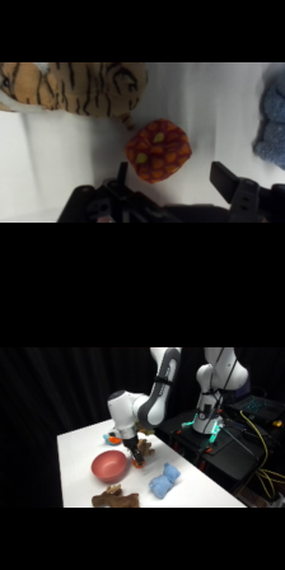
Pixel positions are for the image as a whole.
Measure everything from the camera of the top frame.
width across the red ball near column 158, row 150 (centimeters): 6.7
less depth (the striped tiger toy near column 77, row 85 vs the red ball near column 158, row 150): striped tiger toy
